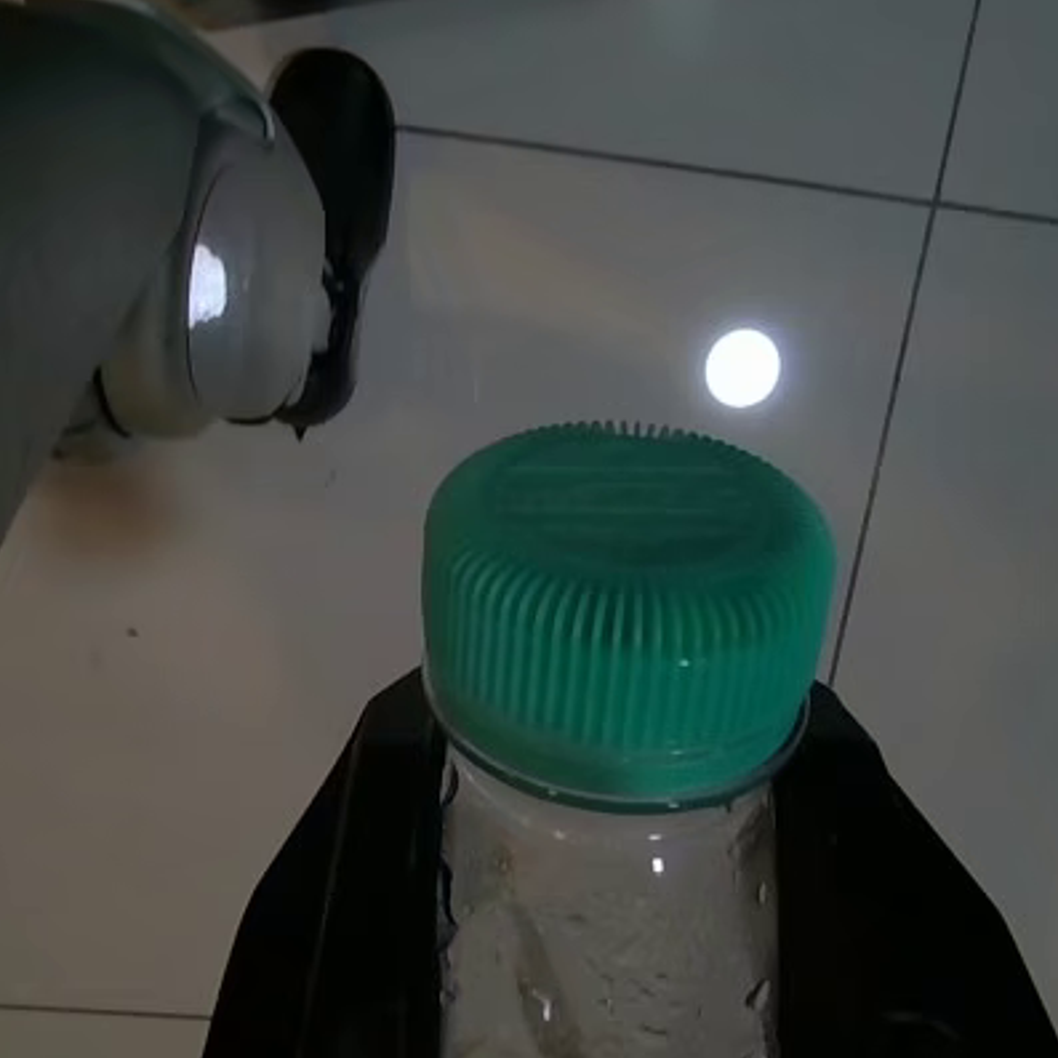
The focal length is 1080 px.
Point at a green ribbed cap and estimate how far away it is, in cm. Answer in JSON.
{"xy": [630, 582], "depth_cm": 7.1}
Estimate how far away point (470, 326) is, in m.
0.616
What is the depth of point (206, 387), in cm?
25.1
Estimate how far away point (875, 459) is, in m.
0.630
